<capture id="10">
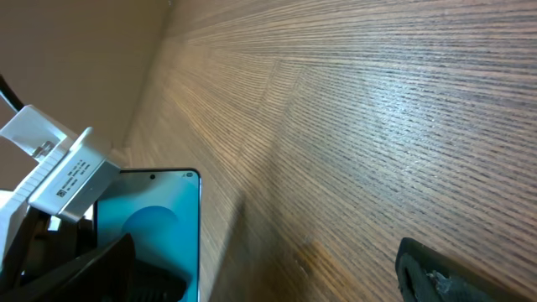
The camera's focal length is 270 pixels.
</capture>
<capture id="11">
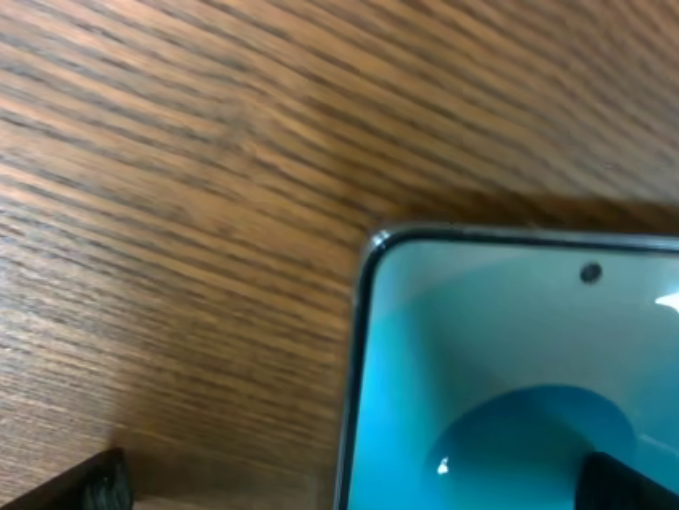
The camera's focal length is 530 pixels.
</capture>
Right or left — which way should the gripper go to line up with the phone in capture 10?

left

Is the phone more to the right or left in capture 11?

right

